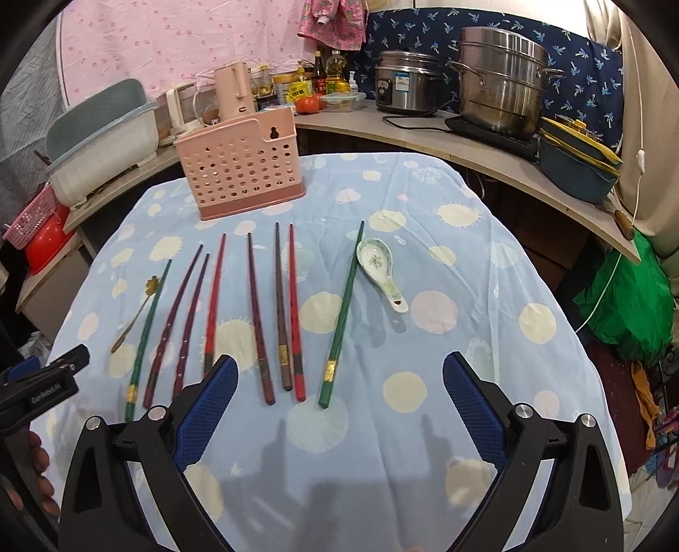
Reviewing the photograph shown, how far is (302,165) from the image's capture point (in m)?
0.48

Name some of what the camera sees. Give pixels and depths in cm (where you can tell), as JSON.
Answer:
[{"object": "rice cooker", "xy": [405, 80], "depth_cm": 69.6}, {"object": "blue spotted tablecloth", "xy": [445, 339], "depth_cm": 21.9}, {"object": "gold flower spoon", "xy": [138, 311], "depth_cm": 26.3}, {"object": "green bag", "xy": [627, 305]}, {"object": "pink perforated utensil holder", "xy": [244, 167], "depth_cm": 35.2}, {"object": "curved counter", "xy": [488, 147], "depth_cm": 56.8}]

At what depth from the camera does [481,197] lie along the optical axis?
556 mm

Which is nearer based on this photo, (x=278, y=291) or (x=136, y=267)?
(x=278, y=291)

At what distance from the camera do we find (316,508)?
0.13 meters

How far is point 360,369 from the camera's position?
20.7 cm

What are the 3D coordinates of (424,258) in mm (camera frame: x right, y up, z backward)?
(94, 31, -289)

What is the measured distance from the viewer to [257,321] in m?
0.24

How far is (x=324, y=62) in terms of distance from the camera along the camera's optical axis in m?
0.91

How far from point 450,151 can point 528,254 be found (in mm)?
360

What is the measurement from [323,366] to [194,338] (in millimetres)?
136

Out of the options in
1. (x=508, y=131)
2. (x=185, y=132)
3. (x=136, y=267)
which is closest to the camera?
(x=136, y=267)

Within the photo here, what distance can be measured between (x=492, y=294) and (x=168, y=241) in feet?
1.52

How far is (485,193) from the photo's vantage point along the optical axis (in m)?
0.55

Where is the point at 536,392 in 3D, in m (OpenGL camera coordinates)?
(0.164, -0.090, -0.163)

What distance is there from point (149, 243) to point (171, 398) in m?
0.31

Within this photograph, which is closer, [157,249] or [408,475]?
[408,475]

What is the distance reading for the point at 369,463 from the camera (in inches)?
5.98
